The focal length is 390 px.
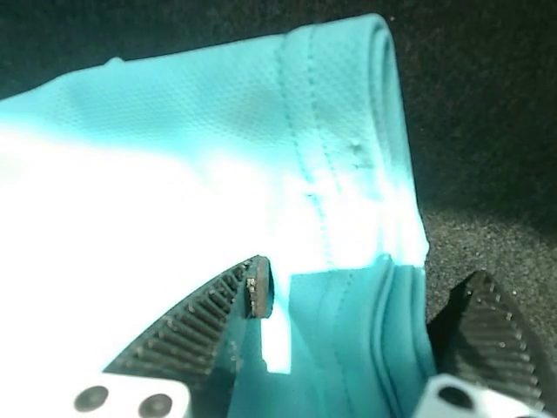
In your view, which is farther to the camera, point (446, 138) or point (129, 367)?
point (446, 138)

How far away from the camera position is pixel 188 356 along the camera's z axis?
3.41 inches

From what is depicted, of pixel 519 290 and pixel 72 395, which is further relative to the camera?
pixel 519 290

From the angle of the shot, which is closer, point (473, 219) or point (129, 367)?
point (129, 367)

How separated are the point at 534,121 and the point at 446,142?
0.97 inches

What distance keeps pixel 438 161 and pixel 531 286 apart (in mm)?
47

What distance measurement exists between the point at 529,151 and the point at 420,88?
3.6 cm

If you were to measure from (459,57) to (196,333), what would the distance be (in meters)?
0.103

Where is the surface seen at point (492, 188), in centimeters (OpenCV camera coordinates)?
(6.0, -0.6, 11.6)

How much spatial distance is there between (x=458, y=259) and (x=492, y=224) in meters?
0.014

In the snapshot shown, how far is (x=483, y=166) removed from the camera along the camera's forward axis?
0.380 feet

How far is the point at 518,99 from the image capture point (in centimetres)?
11.2

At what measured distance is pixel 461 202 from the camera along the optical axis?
0.118 metres

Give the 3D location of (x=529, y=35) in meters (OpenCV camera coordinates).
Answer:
(0.067, -0.049, 0.110)

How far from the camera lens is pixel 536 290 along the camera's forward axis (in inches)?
4.65

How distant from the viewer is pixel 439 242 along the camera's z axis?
12.0cm

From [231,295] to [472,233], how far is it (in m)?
0.074

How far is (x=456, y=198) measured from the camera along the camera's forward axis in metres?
0.118

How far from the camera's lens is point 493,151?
115 mm

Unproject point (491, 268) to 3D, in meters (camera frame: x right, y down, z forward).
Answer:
(0.061, 0.018, 0.119)

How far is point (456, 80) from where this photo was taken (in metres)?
0.114
